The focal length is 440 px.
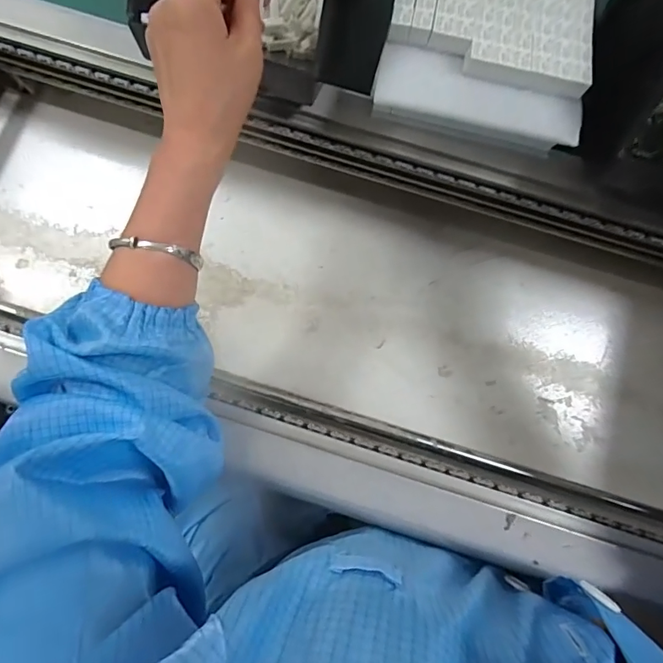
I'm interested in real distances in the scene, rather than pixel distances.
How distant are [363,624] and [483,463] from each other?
9.47 inches

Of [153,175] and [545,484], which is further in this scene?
[545,484]

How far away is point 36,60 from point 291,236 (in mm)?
287

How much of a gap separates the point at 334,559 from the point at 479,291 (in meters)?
0.317

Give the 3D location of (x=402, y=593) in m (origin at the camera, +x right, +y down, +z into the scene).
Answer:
(0.035, 0.129, 0.231)

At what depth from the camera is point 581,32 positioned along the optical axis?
0.326m

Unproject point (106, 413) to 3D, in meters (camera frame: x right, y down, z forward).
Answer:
(-0.127, 0.045, 0.247)

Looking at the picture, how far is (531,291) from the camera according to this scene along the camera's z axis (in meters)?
0.480

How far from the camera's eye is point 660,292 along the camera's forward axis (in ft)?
1.540

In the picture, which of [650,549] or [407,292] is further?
[407,292]

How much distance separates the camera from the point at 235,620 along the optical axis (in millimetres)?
187

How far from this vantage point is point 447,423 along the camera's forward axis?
0.451 metres

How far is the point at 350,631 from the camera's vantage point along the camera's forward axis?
20.7 centimetres

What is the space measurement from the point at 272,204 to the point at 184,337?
0.236 meters

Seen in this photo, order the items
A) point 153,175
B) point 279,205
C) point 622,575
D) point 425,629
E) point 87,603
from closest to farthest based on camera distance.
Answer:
point 87,603
point 425,629
point 153,175
point 622,575
point 279,205

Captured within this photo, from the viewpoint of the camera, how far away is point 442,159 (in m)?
0.376

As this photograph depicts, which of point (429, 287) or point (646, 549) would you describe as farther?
point (429, 287)

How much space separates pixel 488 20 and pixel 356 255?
234 millimetres

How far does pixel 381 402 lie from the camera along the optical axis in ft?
1.476

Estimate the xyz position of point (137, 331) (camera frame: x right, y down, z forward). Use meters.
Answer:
(-0.119, -0.001, 0.264)

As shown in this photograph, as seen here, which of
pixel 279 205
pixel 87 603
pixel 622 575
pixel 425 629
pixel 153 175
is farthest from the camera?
pixel 279 205

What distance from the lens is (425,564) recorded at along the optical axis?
0.995ft

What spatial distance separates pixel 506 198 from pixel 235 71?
24.9 cm
